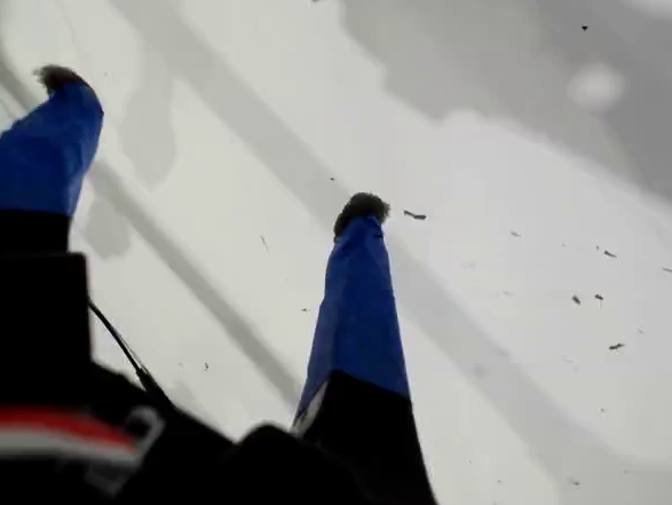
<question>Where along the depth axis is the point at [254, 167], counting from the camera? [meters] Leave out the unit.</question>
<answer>0.288</answer>
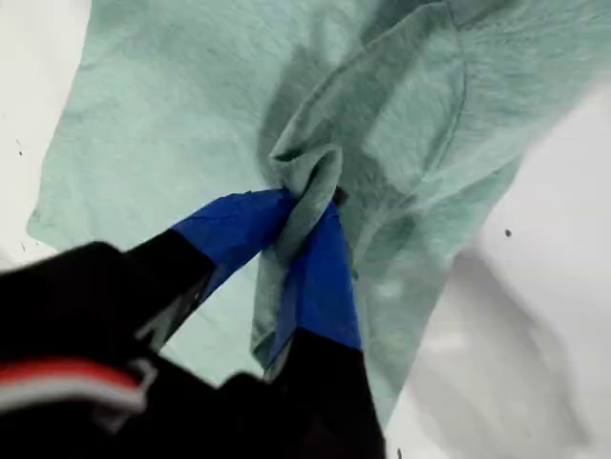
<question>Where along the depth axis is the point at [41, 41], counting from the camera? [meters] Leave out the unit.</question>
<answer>0.275</answer>
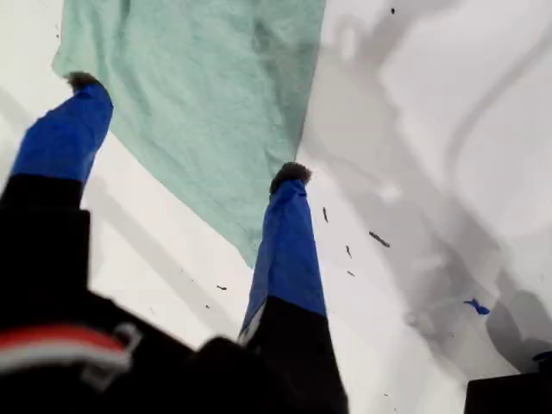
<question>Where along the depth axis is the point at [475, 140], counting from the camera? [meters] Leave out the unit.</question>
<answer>0.241</answer>
